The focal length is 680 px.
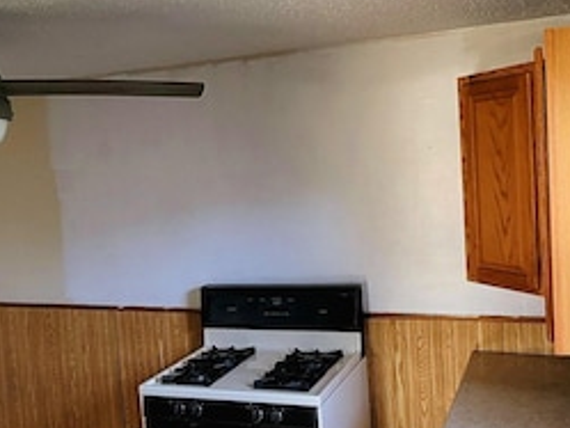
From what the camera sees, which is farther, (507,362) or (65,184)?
(65,184)

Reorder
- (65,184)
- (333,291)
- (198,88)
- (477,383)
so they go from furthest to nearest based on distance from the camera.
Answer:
(65,184)
(333,291)
(477,383)
(198,88)

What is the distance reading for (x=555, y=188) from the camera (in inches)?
64.4

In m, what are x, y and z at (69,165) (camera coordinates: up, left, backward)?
(0.26, 1.18, -3.75)

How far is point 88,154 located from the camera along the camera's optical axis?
12.1 feet

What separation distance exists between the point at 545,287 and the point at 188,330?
7.19 ft

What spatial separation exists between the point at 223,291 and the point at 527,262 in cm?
179

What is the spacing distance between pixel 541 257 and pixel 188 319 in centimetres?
217

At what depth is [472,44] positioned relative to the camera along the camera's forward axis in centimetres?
292

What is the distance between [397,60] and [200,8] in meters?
1.18

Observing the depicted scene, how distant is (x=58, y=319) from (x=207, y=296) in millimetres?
1004

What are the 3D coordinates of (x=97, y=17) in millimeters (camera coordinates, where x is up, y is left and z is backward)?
(626, 597, -2178)

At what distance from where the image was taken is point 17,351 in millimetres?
3998

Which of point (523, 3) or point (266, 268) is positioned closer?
point (523, 3)

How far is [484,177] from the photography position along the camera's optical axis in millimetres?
2199

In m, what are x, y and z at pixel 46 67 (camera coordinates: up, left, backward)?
(0.69, 1.13, -3.24)

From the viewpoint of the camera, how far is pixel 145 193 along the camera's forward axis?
360 cm

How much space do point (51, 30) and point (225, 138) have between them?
1.19 metres

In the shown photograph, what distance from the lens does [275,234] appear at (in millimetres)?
3337

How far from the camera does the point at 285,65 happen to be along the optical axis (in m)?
3.24

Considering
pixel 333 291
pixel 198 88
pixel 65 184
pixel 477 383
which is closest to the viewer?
pixel 198 88

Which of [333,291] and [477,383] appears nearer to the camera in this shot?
[477,383]

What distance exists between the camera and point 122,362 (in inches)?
147
